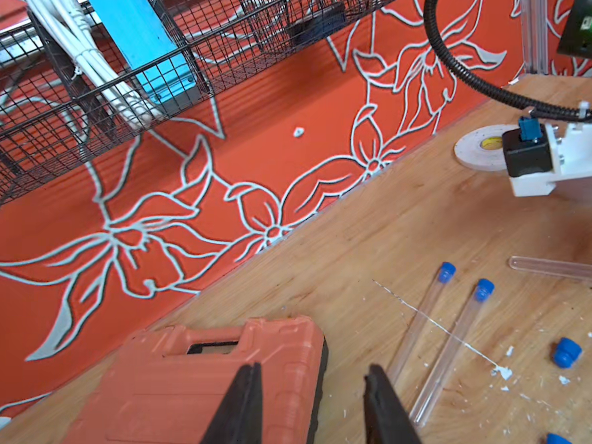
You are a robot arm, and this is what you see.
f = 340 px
> does the spot at (304, 26) exceed 20 cm in distance from the camera
yep
> From this vantage point, how far off is the spot at (121, 314) (cm)? Leave out the unit.
56
> between the orange case at (168, 411) and the spot at (70, 236) which is further from camera
spot at (70, 236)
> Estimate depth: the spot at (98, 341). Give it in cm. Leave out the unit.
56
> distance camera the spot at (342, 153)
Give it in cm. Leave out the unit.
62
> Is it the spot at (310, 387) or the spot at (421, 308) that's farther from the camera?
spot at (421, 308)
